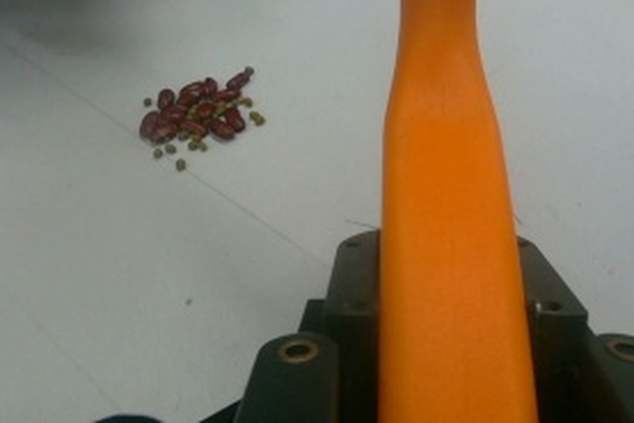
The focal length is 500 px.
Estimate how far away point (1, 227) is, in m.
0.227
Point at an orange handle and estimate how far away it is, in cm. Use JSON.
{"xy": [458, 410], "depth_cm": 6.9}
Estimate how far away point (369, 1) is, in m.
0.329
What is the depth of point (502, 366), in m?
0.072
